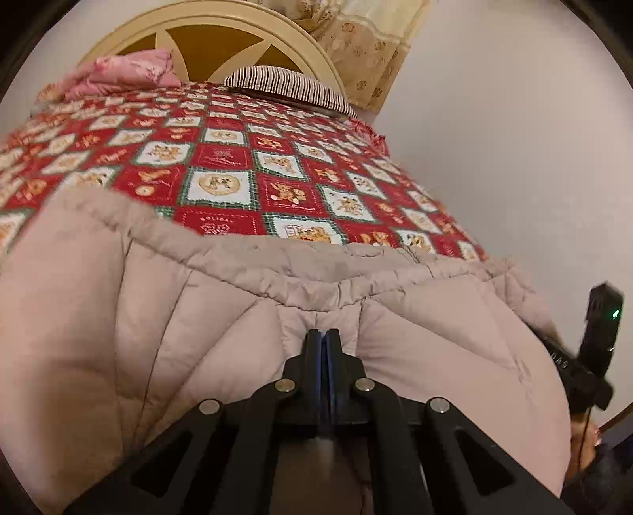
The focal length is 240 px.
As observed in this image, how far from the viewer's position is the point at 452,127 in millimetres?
1224

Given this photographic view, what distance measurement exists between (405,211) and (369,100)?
122.4 centimetres

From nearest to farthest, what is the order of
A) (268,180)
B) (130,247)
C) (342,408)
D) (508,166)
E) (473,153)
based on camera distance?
1. (342,408)
2. (130,247)
3. (268,180)
4. (508,166)
5. (473,153)

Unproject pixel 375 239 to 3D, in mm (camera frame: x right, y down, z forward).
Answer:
(68, -39, 289)

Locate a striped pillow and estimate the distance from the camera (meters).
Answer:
(288, 87), 0.791 meters

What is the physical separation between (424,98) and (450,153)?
20.21 inches

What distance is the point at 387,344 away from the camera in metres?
0.138

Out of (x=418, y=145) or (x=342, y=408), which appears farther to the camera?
(x=418, y=145)

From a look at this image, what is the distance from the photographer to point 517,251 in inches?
39.22

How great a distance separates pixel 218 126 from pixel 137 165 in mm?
236

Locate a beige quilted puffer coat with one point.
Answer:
(197, 317)

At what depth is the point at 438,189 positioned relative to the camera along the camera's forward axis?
140.6 cm

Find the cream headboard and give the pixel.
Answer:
(222, 23)

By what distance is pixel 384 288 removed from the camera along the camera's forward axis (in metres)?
0.180

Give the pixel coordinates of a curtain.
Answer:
(364, 43)

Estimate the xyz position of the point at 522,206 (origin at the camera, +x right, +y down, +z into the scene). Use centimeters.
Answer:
(108.3, -35.5, 94.1)

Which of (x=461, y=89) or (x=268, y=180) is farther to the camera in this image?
(x=461, y=89)

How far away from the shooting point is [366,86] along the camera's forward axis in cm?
113.0

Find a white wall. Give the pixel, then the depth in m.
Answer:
(514, 158), 0.919 m

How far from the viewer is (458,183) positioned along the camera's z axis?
1.269 meters

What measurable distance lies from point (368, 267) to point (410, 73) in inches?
68.51

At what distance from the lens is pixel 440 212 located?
1.743ft
